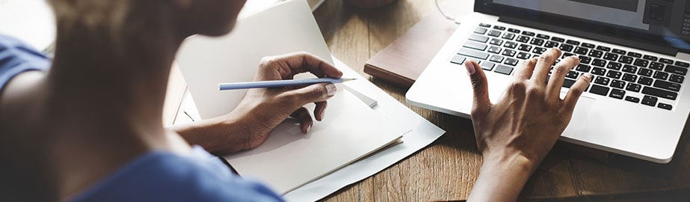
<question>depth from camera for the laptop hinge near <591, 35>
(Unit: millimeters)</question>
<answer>1296 millimeters</answer>
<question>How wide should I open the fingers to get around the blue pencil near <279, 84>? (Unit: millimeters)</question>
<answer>7 millimeters</answer>
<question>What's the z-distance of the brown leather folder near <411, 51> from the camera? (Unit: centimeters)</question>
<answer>133.6 centimeters</answer>
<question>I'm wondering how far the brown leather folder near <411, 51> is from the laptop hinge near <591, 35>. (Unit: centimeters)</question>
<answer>22.3 centimeters</answer>
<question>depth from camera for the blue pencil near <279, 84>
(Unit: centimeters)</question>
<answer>117.8 centimeters</answer>
